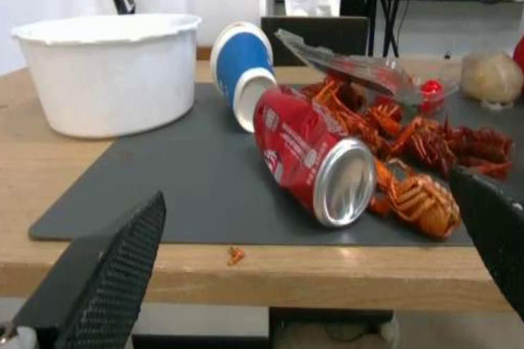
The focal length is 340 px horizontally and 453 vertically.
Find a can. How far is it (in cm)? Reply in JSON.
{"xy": [322, 165], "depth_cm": 24.3}
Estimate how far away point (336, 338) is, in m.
1.217
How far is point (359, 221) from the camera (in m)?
0.269
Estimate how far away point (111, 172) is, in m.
0.337
